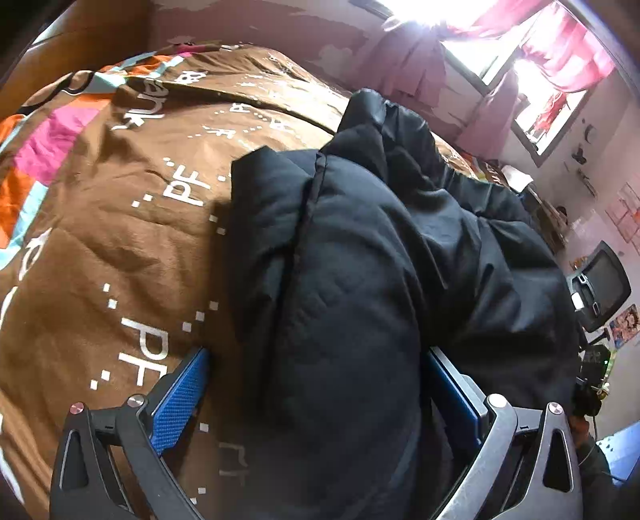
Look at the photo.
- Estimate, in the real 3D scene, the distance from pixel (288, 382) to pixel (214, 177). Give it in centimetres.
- 12.4 centimetres.
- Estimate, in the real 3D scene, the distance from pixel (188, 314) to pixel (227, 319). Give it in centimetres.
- 1.8 centimetres.
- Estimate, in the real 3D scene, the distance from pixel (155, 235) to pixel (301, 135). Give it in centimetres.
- 19.0 centimetres.
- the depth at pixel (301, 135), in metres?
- 0.226 metres.
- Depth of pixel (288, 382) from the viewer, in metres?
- 0.067 metres.
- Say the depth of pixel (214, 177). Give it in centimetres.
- 13.2 centimetres.
